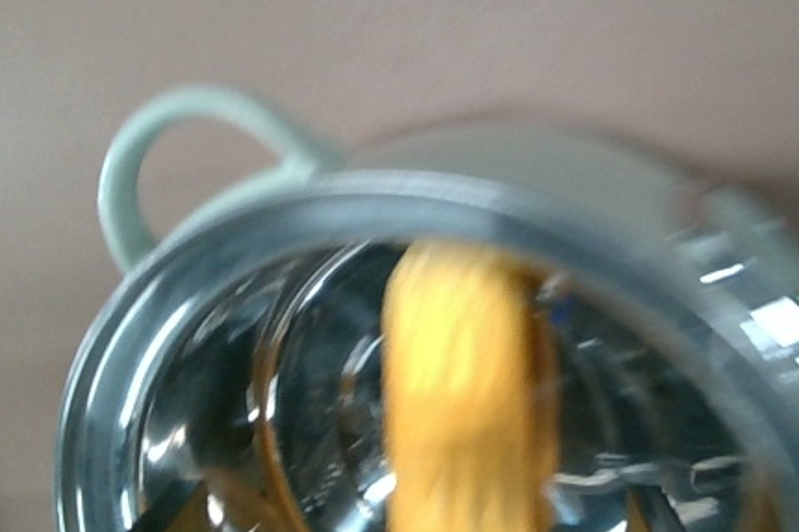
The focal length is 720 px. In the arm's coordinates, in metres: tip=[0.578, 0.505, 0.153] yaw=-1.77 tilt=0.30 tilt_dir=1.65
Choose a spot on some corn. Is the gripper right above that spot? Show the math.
Corn: at (469, 432)
Going straight down, the gripper lands at: (474, 424)
Offset right in the picture ~ -0.002 m
Offset up in the picture ~ -0.002 m
Picture right, in the arm's axes = (cos(yaw), sin(yaw)) = (cos(-1.77), sin(-1.77)) = (-0.198, -0.980)
Picture up, in the arm's axes = (-sin(yaw), cos(yaw)) = (0.980, -0.198)
Move = offset right * picture right + offset up * picture up = -0.002 * (-0.198, -0.980) + (-0.002) * (0.980, -0.198) = (-0.002, 0.002) m
Target = tip + move = (0.578, 0.505) + (-0.002, 0.002) = (0.576, 0.507) m
Distance to move = sqrt((-0.002)**2 + 0.002**2) = 0.003 m
Lined up (within 0.02 m)? 0.003 < 0.02, so yes
